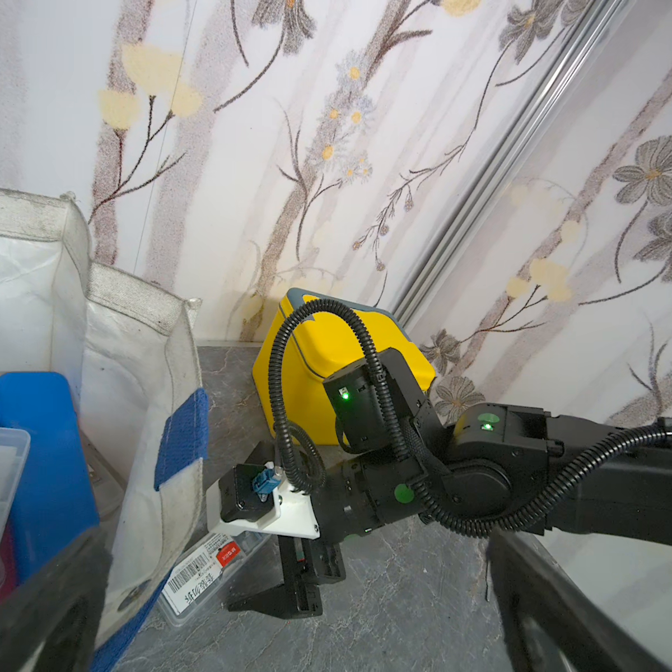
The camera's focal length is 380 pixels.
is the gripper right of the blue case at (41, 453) yes
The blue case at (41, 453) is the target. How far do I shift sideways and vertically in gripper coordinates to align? 18 cm to the left / 11 cm down
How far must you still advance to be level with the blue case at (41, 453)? about 14 cm
